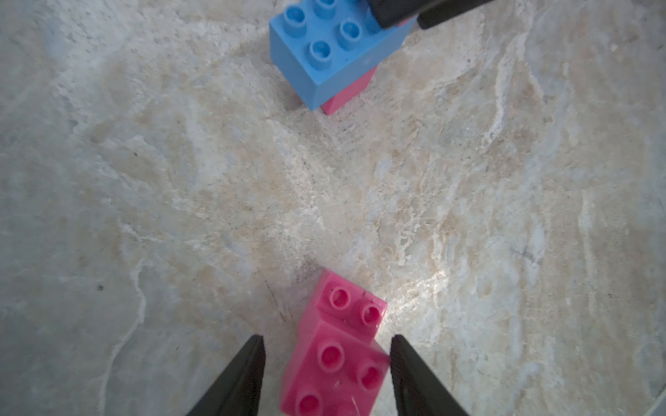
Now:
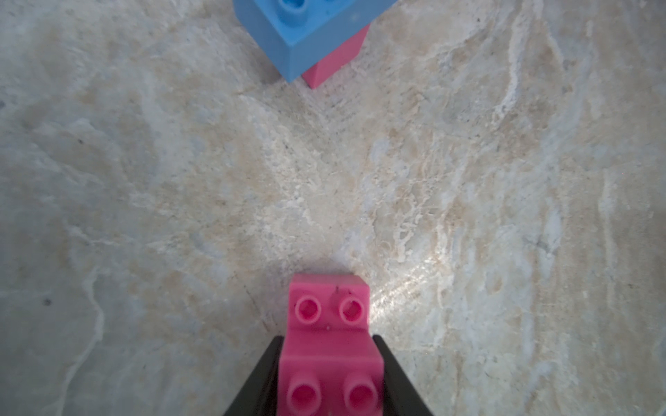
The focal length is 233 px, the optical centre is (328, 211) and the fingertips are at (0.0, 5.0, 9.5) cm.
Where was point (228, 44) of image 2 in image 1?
[258, 77]
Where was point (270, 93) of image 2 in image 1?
[292, 118]
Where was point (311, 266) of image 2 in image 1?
[323, 266]
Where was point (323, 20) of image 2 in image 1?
[343, 65]
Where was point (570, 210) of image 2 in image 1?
[552, 225]
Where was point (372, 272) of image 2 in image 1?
[375, 273]
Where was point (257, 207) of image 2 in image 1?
[279, 213]
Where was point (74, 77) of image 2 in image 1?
[133, 102]
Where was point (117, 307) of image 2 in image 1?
[157, 295]
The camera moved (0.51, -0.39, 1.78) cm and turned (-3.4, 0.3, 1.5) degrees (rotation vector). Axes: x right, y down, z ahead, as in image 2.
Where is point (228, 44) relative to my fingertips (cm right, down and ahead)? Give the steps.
In image 1: (258, 77)
Lens distortion: small
With the camera's turn undone = (258, 77) rotated by (3.4, -0.3, -1.5) degrees = (250, 60)
Parallax in x = 250 - 228 = 22 px
Pixels from centre = 250 - 328 = -78 px
Depth = (focal length * move right - pixels from centre * move ahead) / parallax = (233 * 0.51 - (-78) * 1.78) / 22 = (118.83 - (-138.84)) / 22 = 257.67 / 22 = 11.7 cm
Right of the camera ~ -5.0 cm
Down from the camera ~ -7.9 cm
Offset = (right, down, depth) - fingertips = (-5.0, -7.9, 11.7) - (0.0, 5.0, 9.5) = (-5.0, -12.9, 2.2) cm
Would the fingertips close on that exact spot? no
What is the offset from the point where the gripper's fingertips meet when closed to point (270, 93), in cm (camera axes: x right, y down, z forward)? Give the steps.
In image 1: (292, 118)
Lens distortion: small
With the camera's turn undone = (292, 118) rotated by (3.4, -0.3, -1.5) degrees = (287, 103)
Parallax in x = 287 - 270 = 17 px
Pixels from centre = 287 - 328 = -41 px
Depth = (focal length * move right - pixels from centre * move ahead) / parallax = (233 * 0.51 - (-41) * 1.78) / 17 = (118.83 - (-72.98)) / 17 = 191.81 / 17 = 11.3 cm
Right of the camera ~ -2.8 cm
Down from the camera ~ -5.4 cm
Offset = (right, down, depth) - fingertips = (-2.8, -5.4, 11.3) - (0.0, 5.0, 9.5) = (-2.8, -10.4, 1.8) cm
Would the fingertips close on that exact spot? no
